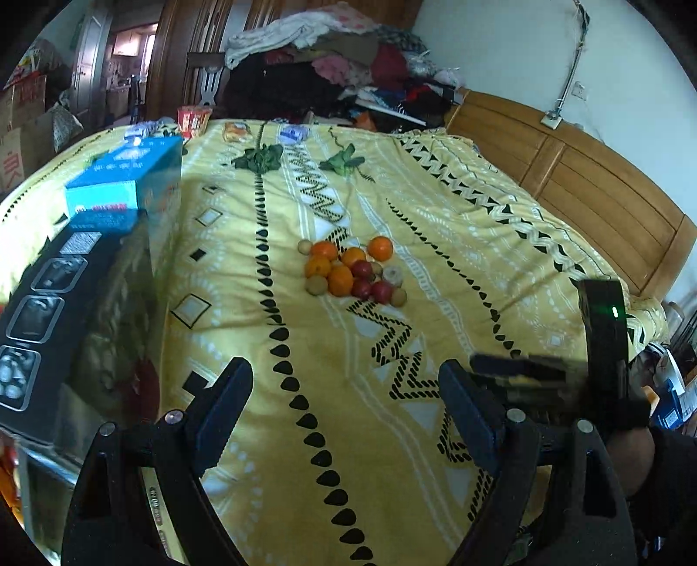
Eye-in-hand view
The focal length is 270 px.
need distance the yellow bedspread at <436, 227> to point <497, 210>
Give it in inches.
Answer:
~10.3 inches
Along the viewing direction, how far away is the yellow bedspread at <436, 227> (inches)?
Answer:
~23.3 inches
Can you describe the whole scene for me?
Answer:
This is a bedroom with a large bed covered in a patterned yellow spread, with a small pile of fruit in the middle and some leafy greens farther back. Clothes and bedding are heaped at the far side, and boxes stand on the left. Black gripper fingers reach in from the bottom of the view, and a person's hand and a dark device are at the right.
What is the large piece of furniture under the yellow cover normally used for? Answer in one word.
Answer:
Sleeping
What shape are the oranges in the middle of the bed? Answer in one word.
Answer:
Round
